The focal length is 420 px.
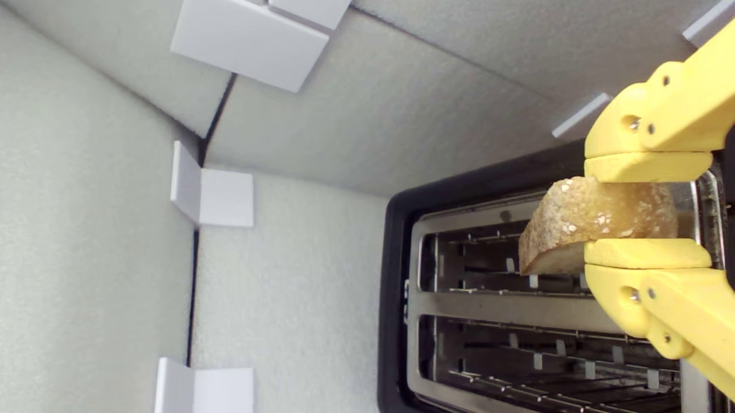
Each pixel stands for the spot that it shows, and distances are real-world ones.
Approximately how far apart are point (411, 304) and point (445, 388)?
7.9 centimetres

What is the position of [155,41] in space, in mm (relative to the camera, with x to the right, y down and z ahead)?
(-180, -155, 389)

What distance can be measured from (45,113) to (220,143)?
19.9cm

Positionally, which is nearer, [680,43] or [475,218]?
[475,218]

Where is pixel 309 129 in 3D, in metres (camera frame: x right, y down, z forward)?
(-0.055, -0.097, 0.506)

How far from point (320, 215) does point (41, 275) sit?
33.0 cm

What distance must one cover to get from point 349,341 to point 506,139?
12.84 inches

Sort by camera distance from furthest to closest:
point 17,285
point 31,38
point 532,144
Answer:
point 532,144, point 31,38, point 17,285

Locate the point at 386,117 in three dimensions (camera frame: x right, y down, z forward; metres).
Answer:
(0.037, -0.111, 0.502)

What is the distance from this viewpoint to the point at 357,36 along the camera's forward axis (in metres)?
0.406

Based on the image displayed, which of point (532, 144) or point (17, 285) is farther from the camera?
point (532, 144)

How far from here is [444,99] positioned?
1.598 feet

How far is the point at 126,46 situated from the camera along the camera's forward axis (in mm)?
390

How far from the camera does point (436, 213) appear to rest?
41.8cm

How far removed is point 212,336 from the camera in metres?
0.432

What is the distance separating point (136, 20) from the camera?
37.0cm

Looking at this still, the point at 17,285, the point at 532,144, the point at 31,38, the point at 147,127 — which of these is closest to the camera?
the point at 17,285

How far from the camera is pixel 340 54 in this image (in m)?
0.422

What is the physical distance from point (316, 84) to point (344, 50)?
5.0 centimetres

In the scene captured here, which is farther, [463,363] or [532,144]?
[532,144]

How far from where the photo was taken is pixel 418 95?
0.477 meters

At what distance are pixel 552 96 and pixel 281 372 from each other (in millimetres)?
434

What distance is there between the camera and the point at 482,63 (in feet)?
1.478
